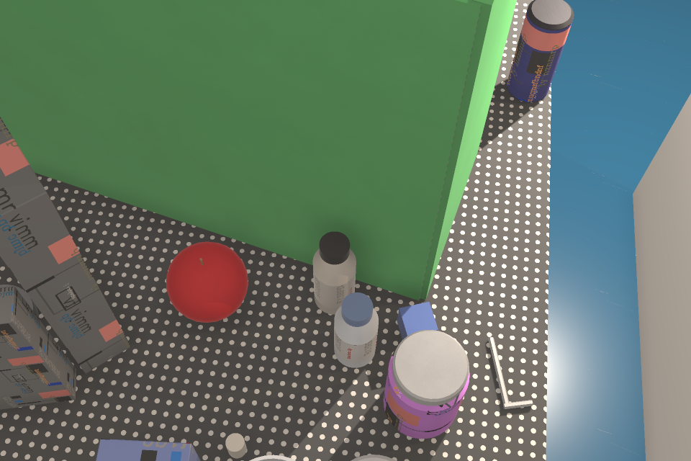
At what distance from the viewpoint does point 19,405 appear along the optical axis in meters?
0.806

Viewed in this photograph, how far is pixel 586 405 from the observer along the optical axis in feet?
4.787

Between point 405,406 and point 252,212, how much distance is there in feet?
0.856

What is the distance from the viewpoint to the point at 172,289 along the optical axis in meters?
0.813

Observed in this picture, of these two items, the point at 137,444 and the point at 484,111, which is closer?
the point at 137,444

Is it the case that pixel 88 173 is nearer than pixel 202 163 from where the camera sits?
No

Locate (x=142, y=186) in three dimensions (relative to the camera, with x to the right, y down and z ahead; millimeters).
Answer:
(-224, -48, 887)

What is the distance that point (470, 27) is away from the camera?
0.529 meters

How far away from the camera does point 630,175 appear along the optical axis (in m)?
1.721

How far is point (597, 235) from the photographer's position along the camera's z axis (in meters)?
1.643

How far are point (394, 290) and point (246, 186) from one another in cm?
20.0

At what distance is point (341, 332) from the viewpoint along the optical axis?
0.777 metres

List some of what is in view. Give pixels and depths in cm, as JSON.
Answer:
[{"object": "can", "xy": [539, 49], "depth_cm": 93.7}, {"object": "hex key", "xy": [502, 382], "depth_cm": 82.5}]

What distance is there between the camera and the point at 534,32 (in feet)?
3.023

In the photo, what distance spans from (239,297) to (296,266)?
9.4cm

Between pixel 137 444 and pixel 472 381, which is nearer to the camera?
pixel 137 444

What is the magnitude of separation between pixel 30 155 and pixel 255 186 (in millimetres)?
300

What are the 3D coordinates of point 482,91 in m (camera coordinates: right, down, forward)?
(0.118, -0.120, 0.696)
